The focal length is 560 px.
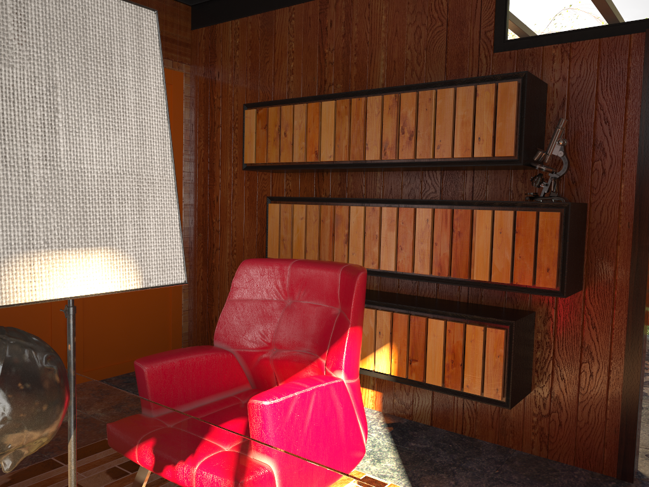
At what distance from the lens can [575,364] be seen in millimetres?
2558

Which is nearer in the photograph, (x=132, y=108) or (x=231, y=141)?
(x=132, y=108)

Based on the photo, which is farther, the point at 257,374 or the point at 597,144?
the point at 597,144

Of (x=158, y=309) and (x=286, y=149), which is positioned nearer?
(x=286, y=149)

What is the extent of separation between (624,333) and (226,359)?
67.0 inches

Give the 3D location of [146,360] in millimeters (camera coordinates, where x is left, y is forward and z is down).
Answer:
(574, 1809, 376)

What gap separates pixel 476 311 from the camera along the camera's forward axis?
2.61 m

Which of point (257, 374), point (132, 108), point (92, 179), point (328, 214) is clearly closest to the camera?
point (92, 179)

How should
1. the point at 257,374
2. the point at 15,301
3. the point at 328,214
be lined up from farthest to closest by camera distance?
the point at 328,214 > the point at 257,374 > the point at 15,301

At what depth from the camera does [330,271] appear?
205cm

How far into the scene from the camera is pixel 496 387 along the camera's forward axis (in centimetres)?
246

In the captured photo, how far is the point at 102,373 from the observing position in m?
3.63

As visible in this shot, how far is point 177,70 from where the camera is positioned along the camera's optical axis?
3951 millimetres

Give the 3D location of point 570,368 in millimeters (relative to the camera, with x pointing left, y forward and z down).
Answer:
(-1126, 2570, 569)

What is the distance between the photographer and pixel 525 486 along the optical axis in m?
2.38

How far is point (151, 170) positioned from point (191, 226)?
364cm

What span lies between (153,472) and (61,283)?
30.6 inches

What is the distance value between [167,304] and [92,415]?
2.67 m

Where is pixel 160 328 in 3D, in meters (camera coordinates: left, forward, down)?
(1.16, 3.99, 0.60)

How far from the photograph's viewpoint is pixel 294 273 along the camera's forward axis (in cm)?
214

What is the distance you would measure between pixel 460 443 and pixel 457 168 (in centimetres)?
136

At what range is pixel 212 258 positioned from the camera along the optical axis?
3982 millimetres

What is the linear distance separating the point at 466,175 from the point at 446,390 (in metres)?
1.06
